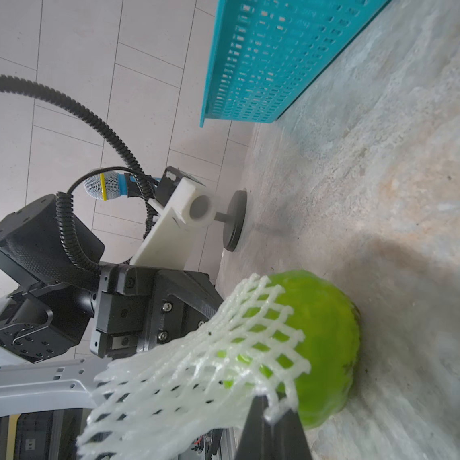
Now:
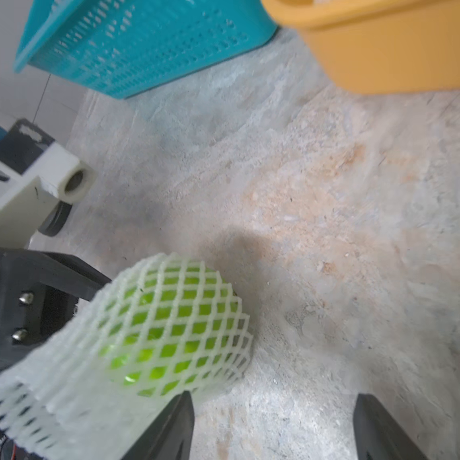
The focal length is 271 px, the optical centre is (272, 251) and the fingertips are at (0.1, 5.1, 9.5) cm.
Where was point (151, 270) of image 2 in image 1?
[251, 288]
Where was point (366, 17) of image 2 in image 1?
out of view
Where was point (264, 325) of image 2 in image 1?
[408, 365]
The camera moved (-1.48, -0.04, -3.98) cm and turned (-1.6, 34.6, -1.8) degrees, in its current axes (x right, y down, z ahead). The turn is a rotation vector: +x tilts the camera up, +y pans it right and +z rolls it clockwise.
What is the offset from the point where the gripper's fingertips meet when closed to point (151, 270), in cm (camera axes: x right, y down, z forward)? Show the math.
Same point in image 1: (251, 288)
Lens distortion: small
Corrected for the turn = (251, 288) rotated by (1.6, -34.6, 1.8) degrees = (51, 285)
Shift in x = 51 - 151 = -100 px
Pixels from centre = 51 - 272 = -221 px
Depth = (focal length * move right - pixels from centre * move ahead) / shift = (271 * (-1.48) - (-221) * (-3.98)) / (-100) = (-401.08 - 879.58) / (-100) = -1280.66 / (-100) = 12.8 cm
Right of the camera = (x - centre x) * depth / focal length = (151 - 272) * 12.8 / 271 = -5.7 cm
Down from the camera = (y - centre y) * depth / focal length = (270 - 251) * 12.8 / 271 = 0.9 cm
Offset = (right, down, depth) - fingertips = (-5.7, 0.9, 12.8) - (0.1, 5.1, 9.5) = (-5.8, -4.2, 3.3) cm
If I closed now, would that point be between the fingertips? no
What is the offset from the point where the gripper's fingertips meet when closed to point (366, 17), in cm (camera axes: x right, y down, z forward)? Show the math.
Same point in image 1: out of view, so can't triangulate
Estimated depth: about 9.9 cm
Right of the camera: about 3.5 cm
Down from the camera: about -8.0 cm
Offset = (right, down, depth) - fingertips = (3.5, -8.0, 9.9) - (0.1, 5.1, 9.5) = (3.4, -13.1, 0.4) cm
If I closed now, would that point be between the fingertips? no
